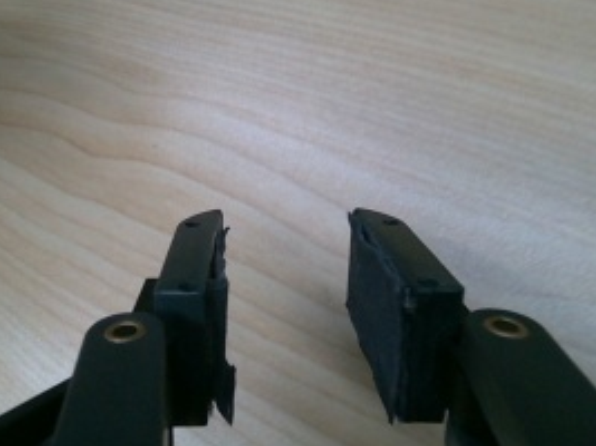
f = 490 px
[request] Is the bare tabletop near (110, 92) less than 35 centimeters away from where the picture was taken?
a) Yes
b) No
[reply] a) Yes
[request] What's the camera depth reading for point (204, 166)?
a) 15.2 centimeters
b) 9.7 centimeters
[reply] a) 15.2 centimeters
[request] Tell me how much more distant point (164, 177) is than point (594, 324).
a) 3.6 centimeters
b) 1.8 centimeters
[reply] a) 3.6 centimeters
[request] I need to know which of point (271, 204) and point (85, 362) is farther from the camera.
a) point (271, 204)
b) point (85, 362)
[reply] a) point (271, 204)
